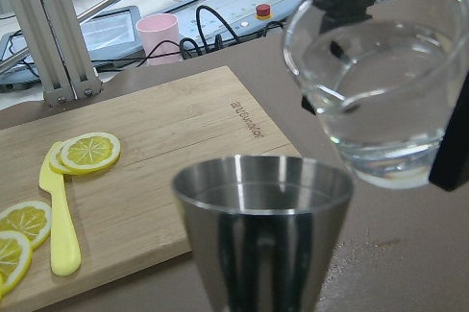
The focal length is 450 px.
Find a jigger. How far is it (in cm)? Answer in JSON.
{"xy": [263, 216], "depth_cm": 10.0}
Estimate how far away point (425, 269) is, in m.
0.328
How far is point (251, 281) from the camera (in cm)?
10.9
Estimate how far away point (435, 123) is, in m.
0.108
